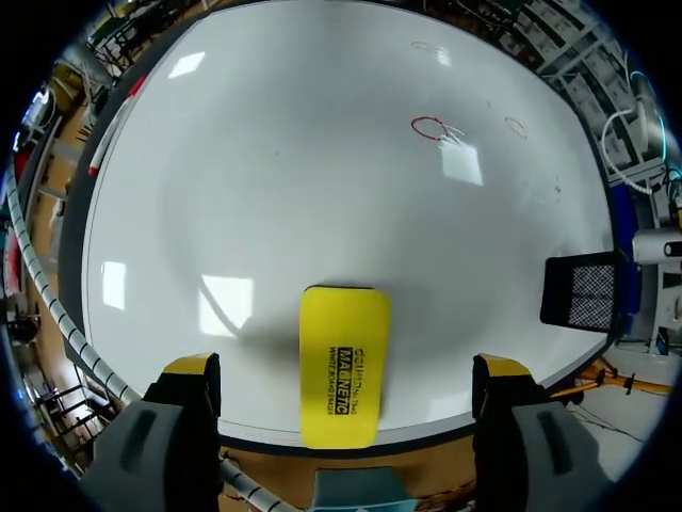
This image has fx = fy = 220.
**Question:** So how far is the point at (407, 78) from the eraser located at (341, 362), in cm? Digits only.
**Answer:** 25.3

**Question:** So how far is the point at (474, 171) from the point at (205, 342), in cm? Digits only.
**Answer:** 25.6

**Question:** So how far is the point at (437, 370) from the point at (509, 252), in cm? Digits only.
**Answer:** 12.1

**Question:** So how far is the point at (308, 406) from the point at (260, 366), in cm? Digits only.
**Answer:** 4.5

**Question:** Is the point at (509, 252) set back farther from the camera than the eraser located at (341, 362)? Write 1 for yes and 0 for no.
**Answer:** 1

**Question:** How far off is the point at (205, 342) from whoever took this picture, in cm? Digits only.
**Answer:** 12.9

